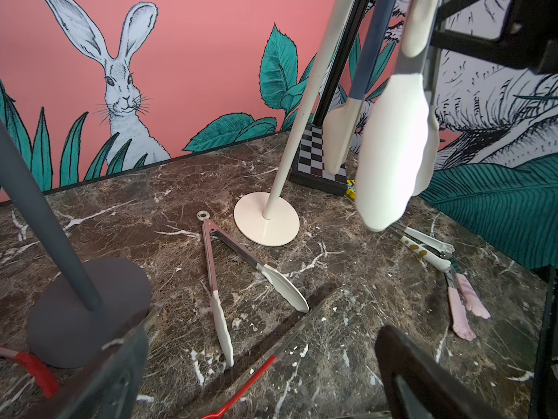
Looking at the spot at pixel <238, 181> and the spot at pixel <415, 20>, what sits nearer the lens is the spot at pixel <415, 20>.
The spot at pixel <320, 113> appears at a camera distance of 0.910 m.
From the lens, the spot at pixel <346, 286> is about 0.432 m away.
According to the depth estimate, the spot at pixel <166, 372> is 0.278 m from the camera.
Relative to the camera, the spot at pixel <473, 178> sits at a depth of 0.670 m.
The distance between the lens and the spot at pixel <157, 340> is 0.296 m.
